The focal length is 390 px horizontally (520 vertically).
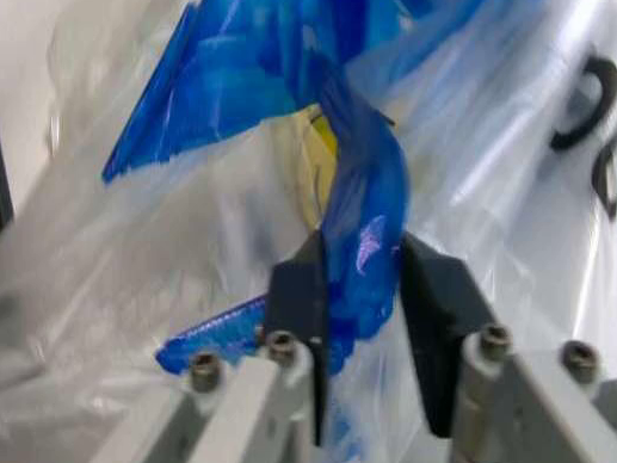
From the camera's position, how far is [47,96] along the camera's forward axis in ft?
1.34

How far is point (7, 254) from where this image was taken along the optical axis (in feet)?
1.27

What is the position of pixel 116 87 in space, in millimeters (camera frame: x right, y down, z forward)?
(-136, -76, 279)

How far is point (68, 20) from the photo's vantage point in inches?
15.95

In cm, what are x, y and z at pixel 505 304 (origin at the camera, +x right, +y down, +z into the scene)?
(10.0, 2.8, 19.1)

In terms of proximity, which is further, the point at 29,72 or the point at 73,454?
the point at 29,72

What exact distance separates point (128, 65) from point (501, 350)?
283 millimetres

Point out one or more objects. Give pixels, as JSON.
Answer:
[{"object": "garbage bag", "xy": [364, 221]}]

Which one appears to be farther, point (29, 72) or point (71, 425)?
point (29, 72)

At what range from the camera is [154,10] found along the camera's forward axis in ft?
0.92

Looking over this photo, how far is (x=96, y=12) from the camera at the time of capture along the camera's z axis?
386mm

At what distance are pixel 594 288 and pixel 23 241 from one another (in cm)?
46.6

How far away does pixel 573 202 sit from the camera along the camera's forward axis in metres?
0.19

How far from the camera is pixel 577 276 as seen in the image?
7.27 inches

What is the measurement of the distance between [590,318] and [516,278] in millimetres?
36

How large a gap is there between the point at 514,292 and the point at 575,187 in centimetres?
4.9

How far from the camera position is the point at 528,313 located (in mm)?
188

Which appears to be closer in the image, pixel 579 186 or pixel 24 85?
pixel 579 186
